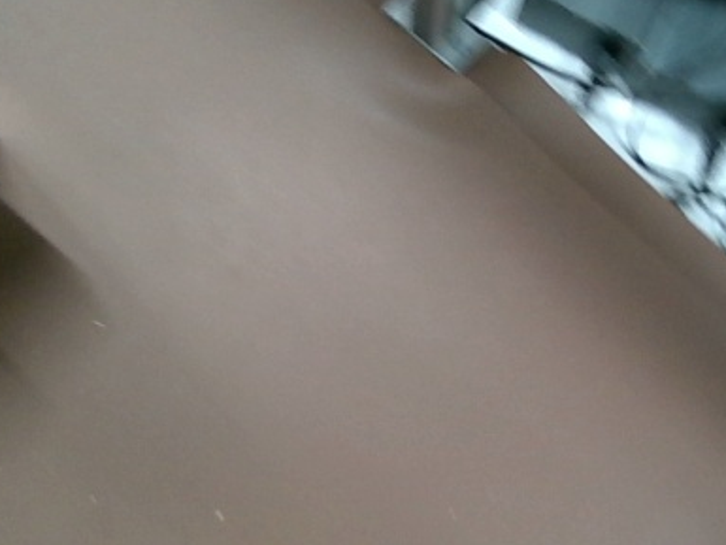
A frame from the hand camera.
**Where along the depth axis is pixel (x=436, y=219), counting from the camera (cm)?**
The depth is 63.4 centimetres.

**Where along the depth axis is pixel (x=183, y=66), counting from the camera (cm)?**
The depth is 66.5 centimetres.

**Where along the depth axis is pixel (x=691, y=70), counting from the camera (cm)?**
The depth is 60.7 centimetres.

